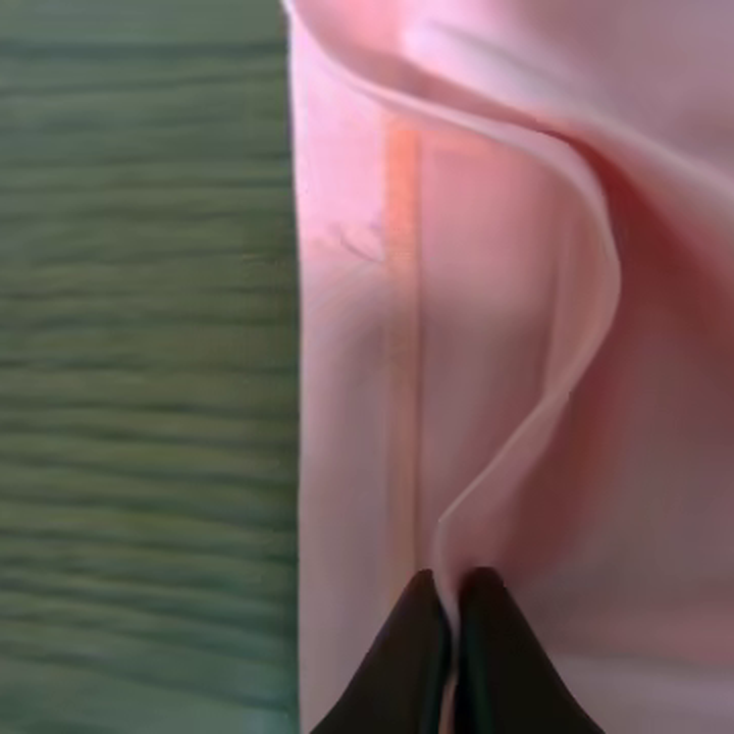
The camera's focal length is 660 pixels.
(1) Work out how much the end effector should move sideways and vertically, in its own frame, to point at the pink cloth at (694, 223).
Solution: 3.6 cm to the right; 4.9 cm up
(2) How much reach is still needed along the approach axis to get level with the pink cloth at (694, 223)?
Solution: 2.3 cm
